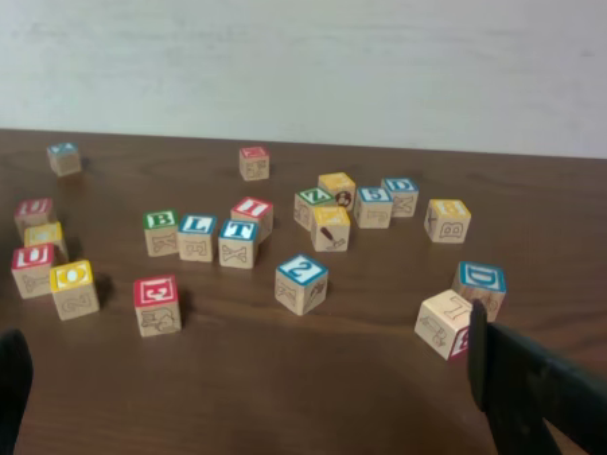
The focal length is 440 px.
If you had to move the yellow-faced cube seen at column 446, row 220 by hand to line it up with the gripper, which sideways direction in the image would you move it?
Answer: Left
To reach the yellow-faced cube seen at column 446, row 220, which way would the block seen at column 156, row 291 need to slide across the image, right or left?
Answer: Right
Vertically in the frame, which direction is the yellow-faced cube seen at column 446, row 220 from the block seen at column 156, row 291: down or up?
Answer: Up
